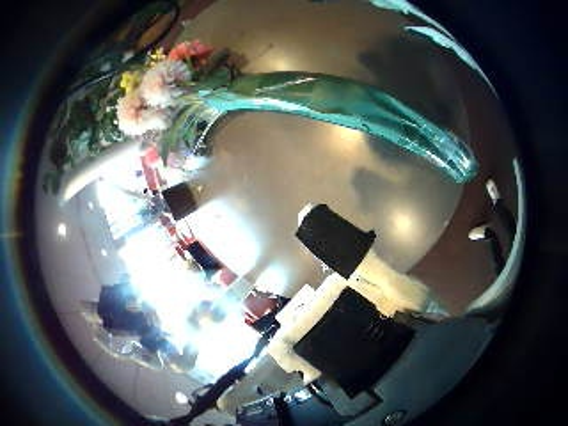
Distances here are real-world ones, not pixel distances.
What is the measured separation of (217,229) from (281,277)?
0.783ft

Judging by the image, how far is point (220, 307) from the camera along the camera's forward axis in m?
0.459

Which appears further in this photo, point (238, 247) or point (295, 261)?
point (238, 247)

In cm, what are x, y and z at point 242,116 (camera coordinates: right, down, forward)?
(-5.5, -13.7, 16.7)

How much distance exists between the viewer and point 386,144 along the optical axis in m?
0.097

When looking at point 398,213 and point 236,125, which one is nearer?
point 398,213

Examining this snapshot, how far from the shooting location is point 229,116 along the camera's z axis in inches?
7.03

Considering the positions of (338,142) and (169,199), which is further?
(169,199)

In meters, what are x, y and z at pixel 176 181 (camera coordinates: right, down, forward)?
(-0.404, -0.109, 0.435)

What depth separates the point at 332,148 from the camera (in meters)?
0.128

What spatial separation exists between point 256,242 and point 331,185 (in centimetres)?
21.0

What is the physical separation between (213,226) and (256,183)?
26.6cm

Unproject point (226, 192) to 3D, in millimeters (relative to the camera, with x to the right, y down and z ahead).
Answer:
(-115, -37, 273)

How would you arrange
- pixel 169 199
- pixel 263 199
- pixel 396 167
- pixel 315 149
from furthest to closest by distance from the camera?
1. pixel 169 199
2. pixel 263 199
3. pixel 315 149
4. pixel 396 167

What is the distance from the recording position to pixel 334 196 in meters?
0.152

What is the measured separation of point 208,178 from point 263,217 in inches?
6.74

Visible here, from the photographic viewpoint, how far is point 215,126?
0.204 m

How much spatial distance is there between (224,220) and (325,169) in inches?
11.22

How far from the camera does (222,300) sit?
48.2 cm

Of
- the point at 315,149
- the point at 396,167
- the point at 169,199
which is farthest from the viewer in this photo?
the point at 169,199

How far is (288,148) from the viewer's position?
15.6 cm

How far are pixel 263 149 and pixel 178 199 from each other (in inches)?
14.08

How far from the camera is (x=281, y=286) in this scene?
332 millimetres
